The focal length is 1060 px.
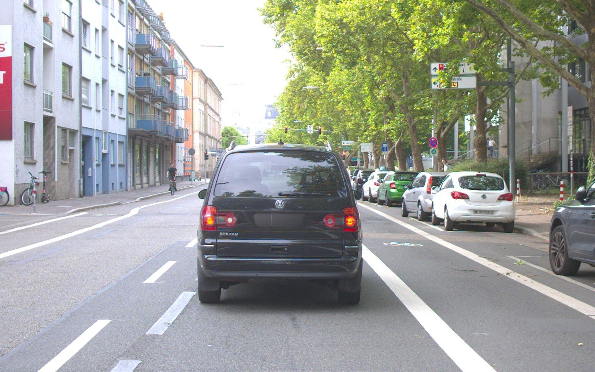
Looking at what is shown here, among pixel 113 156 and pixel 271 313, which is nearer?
pixel 271 313

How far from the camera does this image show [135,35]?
6418 centimetres

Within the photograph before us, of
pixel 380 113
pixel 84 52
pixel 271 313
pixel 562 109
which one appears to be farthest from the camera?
pixel 380 113

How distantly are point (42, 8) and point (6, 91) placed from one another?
427 centimetres

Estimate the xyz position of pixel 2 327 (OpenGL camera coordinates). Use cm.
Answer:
(-271, -133, -983)

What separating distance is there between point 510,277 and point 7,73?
1049 inches

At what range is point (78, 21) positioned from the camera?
1894 inches

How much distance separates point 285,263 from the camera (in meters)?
10.3

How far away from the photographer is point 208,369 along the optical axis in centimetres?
798

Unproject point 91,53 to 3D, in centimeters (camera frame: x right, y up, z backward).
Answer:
(-965, 606, -5027)

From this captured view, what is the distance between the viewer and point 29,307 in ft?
37.1

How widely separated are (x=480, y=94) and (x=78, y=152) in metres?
18.2

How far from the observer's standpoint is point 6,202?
37179mm

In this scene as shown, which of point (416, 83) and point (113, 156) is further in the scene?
point (416, 83)

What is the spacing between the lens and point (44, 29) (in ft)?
134

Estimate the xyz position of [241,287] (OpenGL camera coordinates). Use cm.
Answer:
(-53, -103, -1046)

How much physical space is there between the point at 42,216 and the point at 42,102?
33.4 feet

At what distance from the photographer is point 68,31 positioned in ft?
148

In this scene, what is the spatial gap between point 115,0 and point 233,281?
5002 centimetres

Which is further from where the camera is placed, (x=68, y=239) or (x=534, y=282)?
(x=68, y=239)

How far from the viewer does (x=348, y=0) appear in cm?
4910

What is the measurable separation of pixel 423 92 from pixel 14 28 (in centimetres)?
3050

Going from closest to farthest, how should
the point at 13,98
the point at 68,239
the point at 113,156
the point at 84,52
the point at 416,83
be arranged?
1. the point at 68,239
2. the point at 13,98
3. the point at 84,52
4. the point at 113,156
5. the point at 416,83
